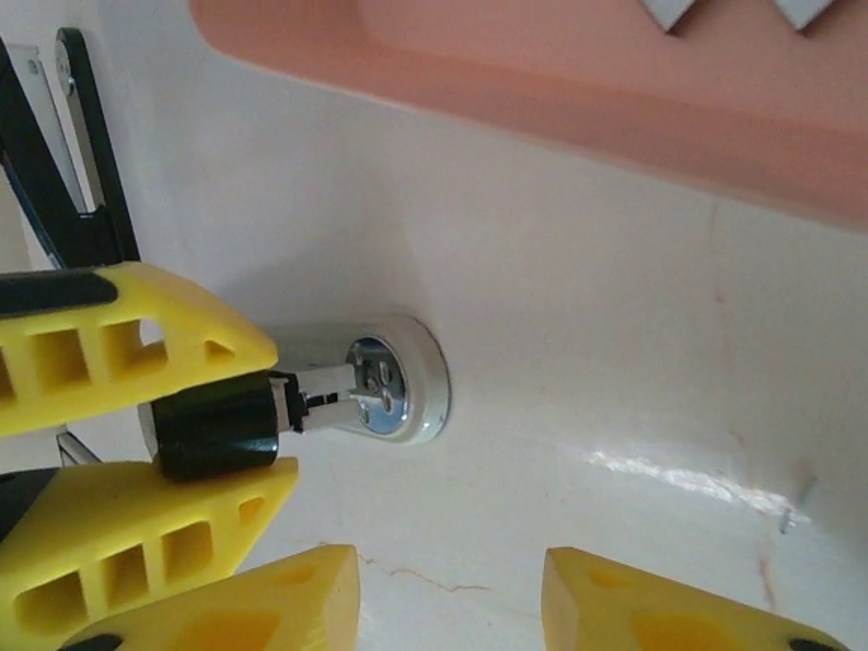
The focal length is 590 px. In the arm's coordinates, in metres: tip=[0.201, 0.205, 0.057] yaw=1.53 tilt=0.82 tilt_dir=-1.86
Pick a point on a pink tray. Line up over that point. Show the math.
Pink tray: at (809, 121)
Going straight down, the gripper lands at: (613, 478)
Error right in the image: about 0.027 m
Error up in the image: about 0.068 m
Image right, in the arm's axes = (cos(yaw), sin(yaw)) = (cos(1.53), sin(1.53)) = (0.041, 0.999)
Image up, in the arm's axes = (-sin(yaw), cos(yaw)) = (-0.999, 0.041)
Move = error right * image right + error up * image up = 0.027 * (0.041, 0.999) + 0.068 * (-0.999, 0.041) = (-0.067, 0.030) m
Goal = tip + move = (0.201, 0.205) + (-0.067, 0.030) = (0.134, 0.235) m
Distance to move = sqrt((-0.067)^2 + 0.030^2) = 0.073 m
Already lined up (within 0.02 m)? 0.073 >= 0.02, so no
